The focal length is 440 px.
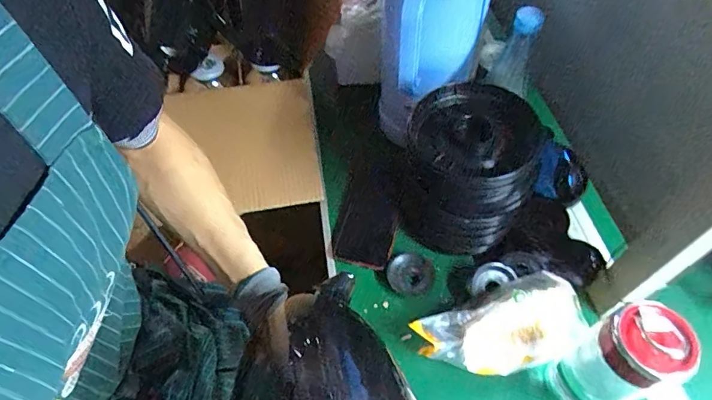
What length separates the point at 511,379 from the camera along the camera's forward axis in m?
0.505

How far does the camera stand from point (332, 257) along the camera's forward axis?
59.4 centimetres

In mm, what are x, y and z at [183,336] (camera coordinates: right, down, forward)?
(-179, 142, 455)

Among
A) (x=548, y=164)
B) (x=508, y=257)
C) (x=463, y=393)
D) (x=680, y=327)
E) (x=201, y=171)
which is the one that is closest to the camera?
(x=680, y=327)

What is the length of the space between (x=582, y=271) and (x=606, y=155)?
0.282 m

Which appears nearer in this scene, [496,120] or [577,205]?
[496,120]

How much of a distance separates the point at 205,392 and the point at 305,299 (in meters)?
0.155

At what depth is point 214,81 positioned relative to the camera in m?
0.737

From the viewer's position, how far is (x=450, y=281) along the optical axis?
565mm

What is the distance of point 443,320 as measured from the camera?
49.8 cm

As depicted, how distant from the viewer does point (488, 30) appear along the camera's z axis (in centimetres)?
79.1

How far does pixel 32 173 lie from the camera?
21.9 centimetres

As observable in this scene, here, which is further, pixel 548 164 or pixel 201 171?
pixel 548 164

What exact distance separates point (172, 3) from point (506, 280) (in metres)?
0.704

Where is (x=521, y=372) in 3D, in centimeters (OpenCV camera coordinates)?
(19.1, 19.9, 50.6)

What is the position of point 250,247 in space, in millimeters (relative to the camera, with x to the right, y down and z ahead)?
(-104, 47, 435)

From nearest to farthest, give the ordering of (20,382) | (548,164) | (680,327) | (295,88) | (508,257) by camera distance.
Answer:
(20,382)
(680,327)
(508,257)
(548,164)
(295,88)

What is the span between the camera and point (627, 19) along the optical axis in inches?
21.64

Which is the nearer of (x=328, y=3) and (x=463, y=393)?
(x=463, y=393)

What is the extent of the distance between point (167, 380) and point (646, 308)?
43.7 cm

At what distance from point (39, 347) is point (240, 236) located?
0.180 metres

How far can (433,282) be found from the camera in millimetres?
566

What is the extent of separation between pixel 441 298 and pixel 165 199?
0.342m
